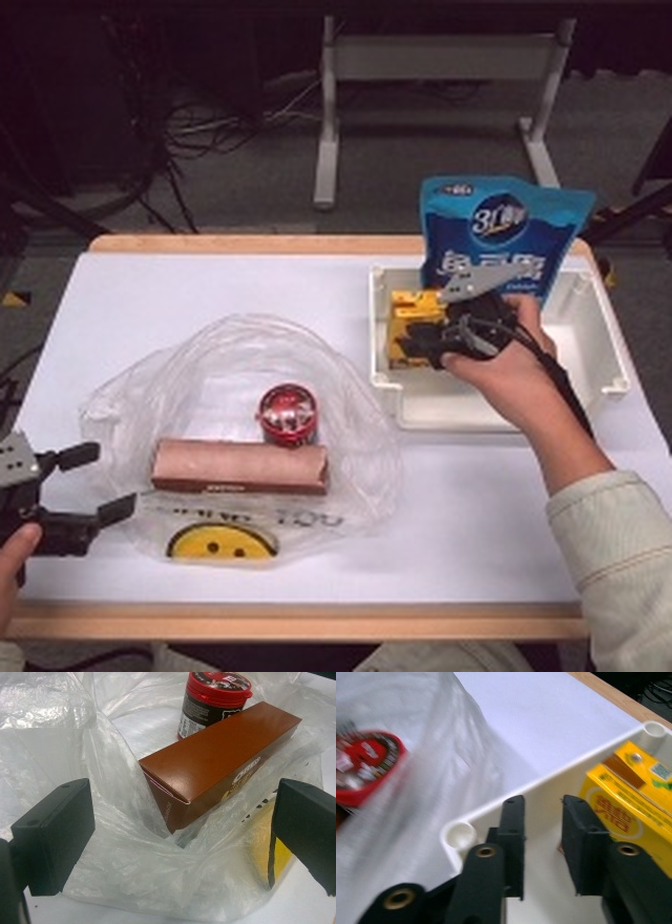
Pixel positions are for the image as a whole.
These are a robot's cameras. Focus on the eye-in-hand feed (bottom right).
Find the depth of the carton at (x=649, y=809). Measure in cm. 10.3 centimetres
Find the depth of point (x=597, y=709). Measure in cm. 32.5 centimetres
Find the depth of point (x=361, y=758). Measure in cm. 17.7 centimetres
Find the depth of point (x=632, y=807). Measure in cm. 10.5 centimetres
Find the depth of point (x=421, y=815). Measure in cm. 14.3 centimetres
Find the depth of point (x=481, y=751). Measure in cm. 18.0 centimetres
